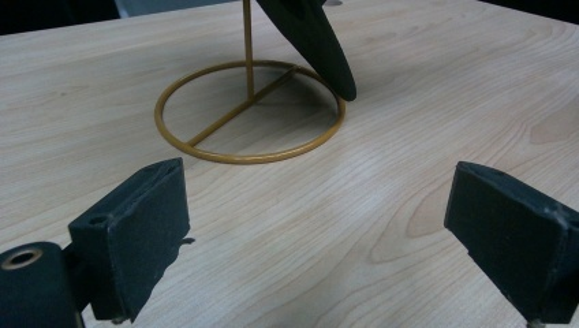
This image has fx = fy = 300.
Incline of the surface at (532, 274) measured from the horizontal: 89°
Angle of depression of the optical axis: 42°
